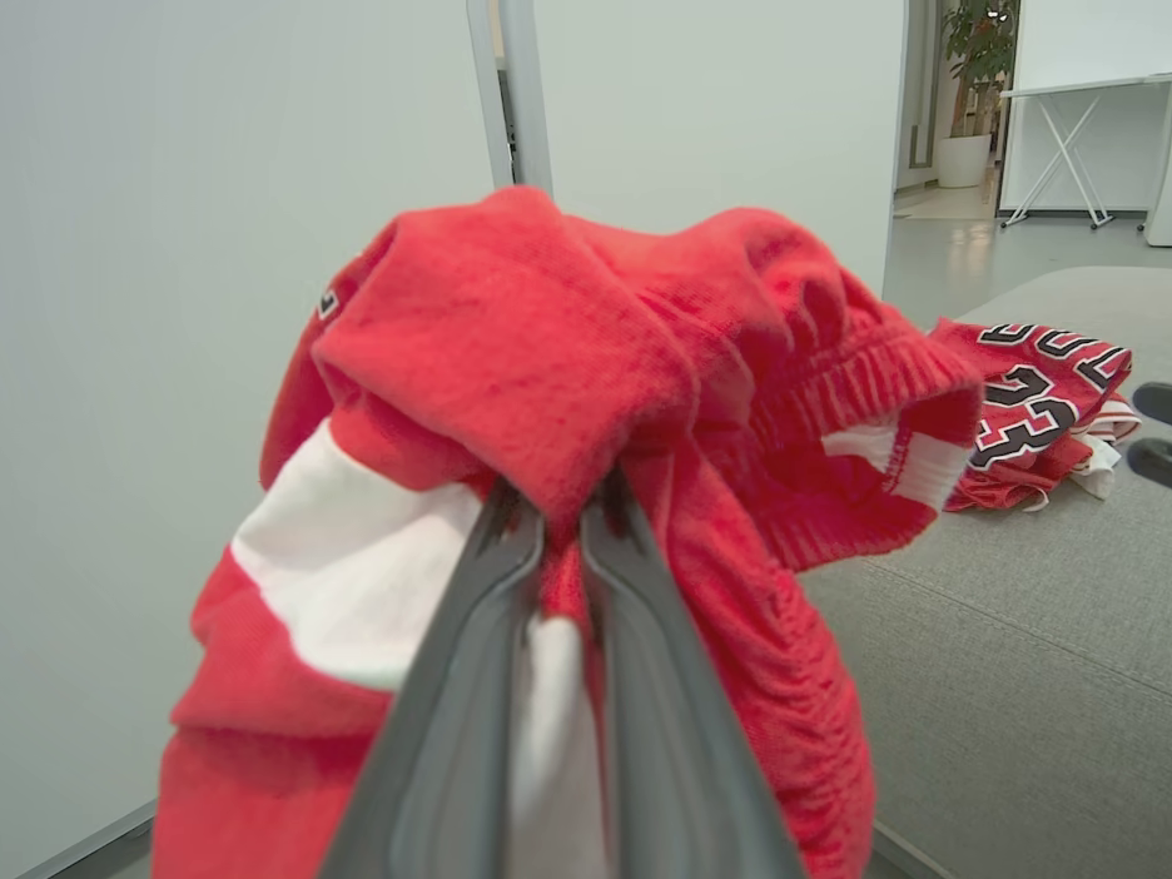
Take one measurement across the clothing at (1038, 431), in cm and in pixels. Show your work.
Actual size ≈ 13.1 cm
Opposite edges: (1030, 324), (1045, 503)
Size in pixels = √((1045 − 1030)² + (503 − 324)²) = 180 px
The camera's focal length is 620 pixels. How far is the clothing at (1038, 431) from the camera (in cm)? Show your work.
Depth = focal length × actual size / size in pixels = 620 × 13.1 / 180 = 45.1 cm
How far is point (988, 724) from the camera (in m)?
0.386
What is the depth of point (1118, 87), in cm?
271.3
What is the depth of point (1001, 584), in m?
0.404
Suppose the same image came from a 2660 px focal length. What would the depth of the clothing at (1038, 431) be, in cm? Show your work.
Depth = focal length × actual size / size in pixels = 2660 × 13.1 / 180 = 193.6 cm
